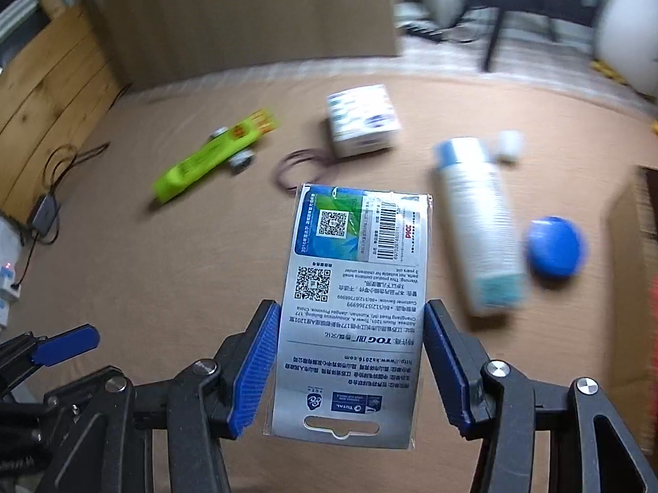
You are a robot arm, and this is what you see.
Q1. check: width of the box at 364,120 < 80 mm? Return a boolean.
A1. True

